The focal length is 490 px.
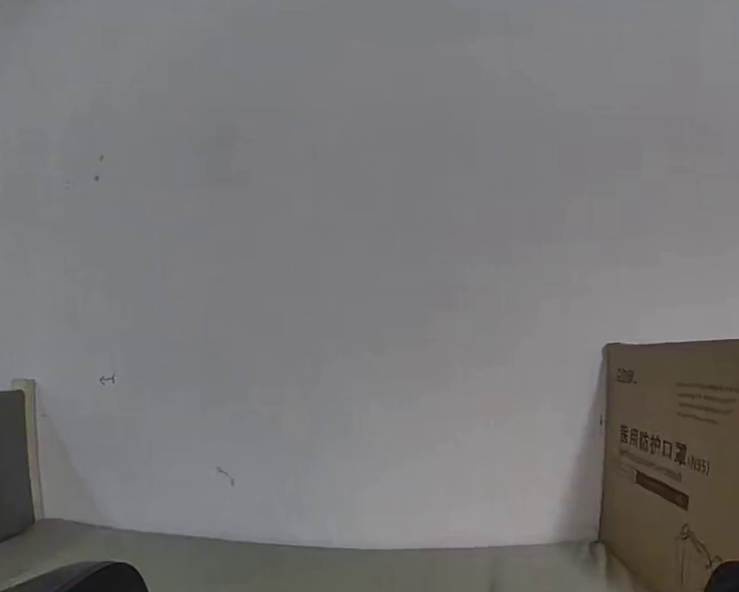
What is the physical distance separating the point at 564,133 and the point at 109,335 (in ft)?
4.179

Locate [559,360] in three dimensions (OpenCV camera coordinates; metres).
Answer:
(0.452, 0.151, 1.094)

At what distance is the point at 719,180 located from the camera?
1108mm

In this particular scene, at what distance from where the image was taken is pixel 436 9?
122.1 cm

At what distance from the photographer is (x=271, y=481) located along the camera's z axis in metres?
1.091

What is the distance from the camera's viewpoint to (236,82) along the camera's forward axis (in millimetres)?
1222

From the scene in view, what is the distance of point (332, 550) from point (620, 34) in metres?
1.595

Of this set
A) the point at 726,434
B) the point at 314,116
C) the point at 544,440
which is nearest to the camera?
the point at 726,434

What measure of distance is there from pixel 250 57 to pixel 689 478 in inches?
55.75

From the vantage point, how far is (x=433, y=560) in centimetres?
96.4

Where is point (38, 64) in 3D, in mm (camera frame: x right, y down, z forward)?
(-1101, -773, 1275)

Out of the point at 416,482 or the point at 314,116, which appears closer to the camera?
the point at 416,482

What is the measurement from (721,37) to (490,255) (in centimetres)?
111.4

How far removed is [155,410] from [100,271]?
1.289 ft

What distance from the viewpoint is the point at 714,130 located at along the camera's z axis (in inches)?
44.33

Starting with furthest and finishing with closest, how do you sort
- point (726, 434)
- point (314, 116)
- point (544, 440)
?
point (314, 116) > point (544, 440) > point (726, 434)

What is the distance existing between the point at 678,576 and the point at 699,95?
4.195ft

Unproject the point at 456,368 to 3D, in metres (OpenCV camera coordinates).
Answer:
(0.201, 0.167, 1.105)

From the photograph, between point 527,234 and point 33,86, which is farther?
point 33,86

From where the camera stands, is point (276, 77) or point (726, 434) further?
point (276, 77)

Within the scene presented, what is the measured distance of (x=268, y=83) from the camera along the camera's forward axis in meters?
1.216

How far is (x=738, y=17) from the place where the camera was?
1159 mm

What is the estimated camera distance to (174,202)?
118.7 centimetres
